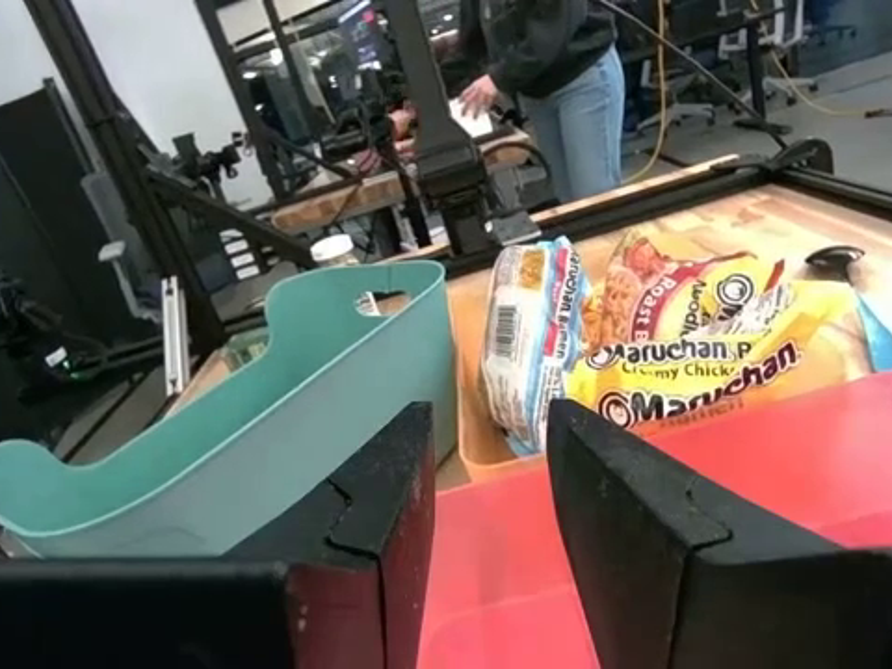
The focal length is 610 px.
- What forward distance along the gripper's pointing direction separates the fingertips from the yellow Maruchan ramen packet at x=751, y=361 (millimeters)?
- 146 millimeters
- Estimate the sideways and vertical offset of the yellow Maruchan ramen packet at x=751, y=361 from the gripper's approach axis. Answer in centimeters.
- right by 12.2 centimeters and down by 4.7 centimeters
